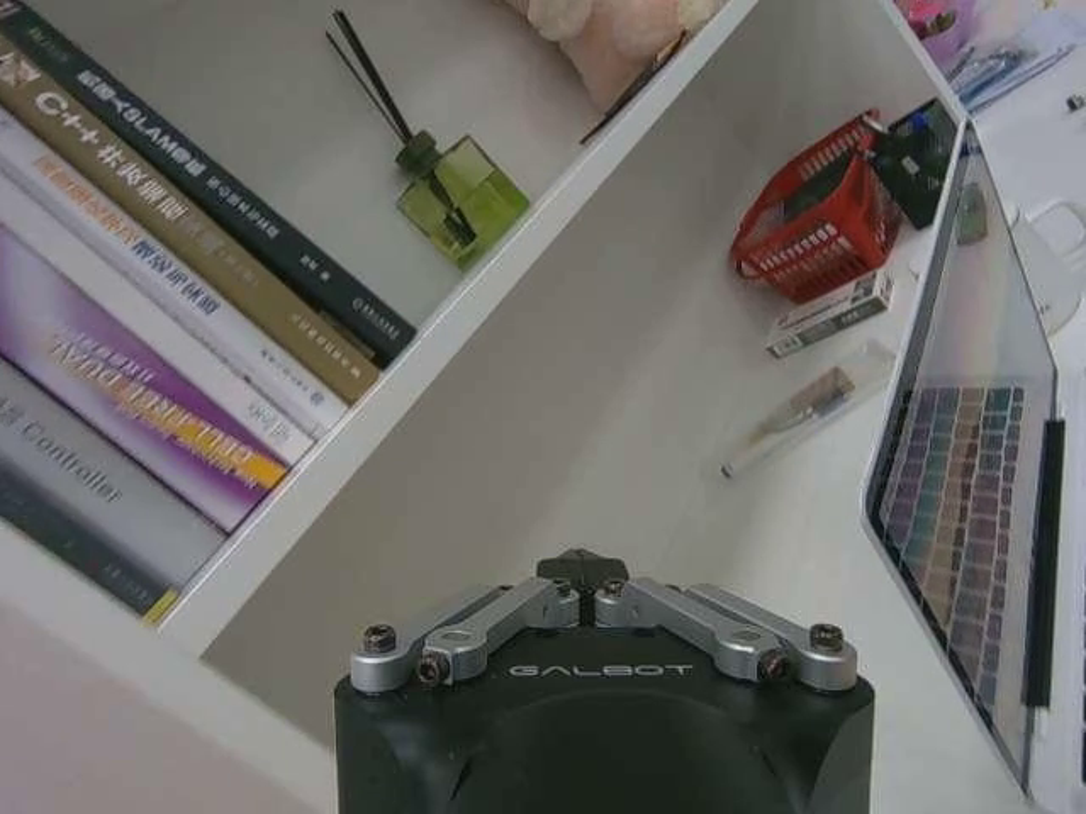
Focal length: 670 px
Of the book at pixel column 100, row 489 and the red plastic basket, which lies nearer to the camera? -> The book.
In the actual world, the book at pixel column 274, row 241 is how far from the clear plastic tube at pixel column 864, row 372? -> 0.557 m.
